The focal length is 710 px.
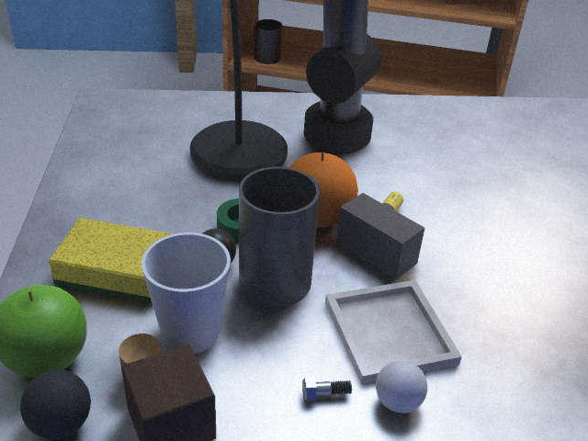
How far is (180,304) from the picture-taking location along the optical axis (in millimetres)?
583

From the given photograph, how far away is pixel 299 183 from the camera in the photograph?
0.674 metres

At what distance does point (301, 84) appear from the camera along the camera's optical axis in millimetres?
2695

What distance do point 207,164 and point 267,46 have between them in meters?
1.065

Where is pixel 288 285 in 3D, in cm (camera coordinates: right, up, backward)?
(-0.5, -6.2, -67.2)

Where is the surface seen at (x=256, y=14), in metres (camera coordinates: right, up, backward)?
(-0.108, 0.600, -2.049)

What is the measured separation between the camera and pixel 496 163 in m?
0.906

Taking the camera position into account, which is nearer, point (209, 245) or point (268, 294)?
point (209, 245)

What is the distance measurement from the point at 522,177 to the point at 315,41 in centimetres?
121.7

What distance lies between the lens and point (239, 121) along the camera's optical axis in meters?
0.859

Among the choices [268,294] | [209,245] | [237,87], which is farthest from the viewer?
[237,87]

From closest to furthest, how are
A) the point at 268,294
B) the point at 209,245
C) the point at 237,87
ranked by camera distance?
the point at 209,245
the point at 268,294
the point at 237,87

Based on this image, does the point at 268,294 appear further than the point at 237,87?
No

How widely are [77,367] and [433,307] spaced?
1.118ft

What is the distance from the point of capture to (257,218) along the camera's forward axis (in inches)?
24.58

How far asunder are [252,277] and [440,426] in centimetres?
21.6

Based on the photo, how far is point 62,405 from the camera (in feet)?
1.738

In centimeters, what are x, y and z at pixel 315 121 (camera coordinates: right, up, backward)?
(2.7, 12.6, -89.9)

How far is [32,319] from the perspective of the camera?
56.5 centimetres

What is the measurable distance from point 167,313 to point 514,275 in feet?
1.207

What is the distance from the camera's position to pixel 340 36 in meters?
0.827

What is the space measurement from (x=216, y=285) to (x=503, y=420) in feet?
0.874
